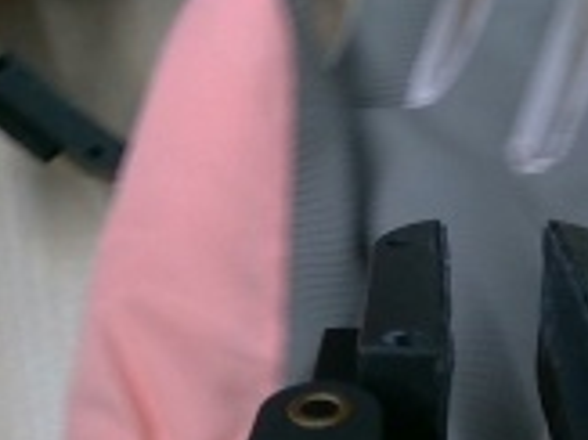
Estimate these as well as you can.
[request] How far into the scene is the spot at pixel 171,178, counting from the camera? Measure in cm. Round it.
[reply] about 14 centimetres
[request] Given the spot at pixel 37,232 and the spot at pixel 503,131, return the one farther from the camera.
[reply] the spot at pixel 37,232
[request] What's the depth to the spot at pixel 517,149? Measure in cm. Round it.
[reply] about 15 centimetres
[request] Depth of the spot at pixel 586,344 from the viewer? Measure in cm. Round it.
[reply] about 8 centimetres
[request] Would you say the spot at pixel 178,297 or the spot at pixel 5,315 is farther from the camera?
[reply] the spot at pixel 5,315
